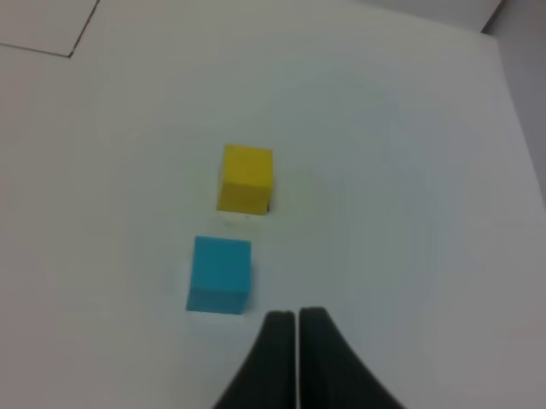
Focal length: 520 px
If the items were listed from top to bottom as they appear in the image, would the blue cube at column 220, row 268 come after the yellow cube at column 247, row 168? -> yes
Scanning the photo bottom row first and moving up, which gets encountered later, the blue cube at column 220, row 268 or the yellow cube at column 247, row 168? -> the yellow cube
